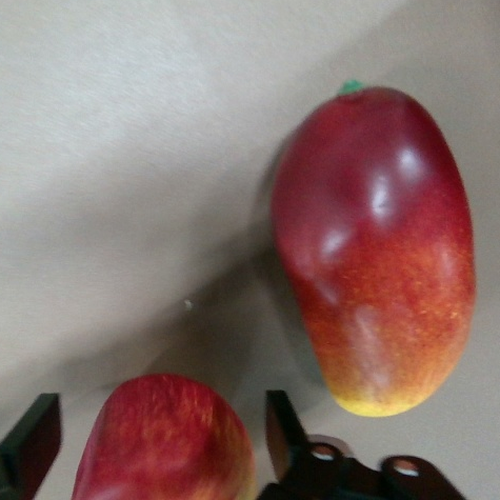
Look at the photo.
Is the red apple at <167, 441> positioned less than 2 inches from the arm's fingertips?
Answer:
Yes.
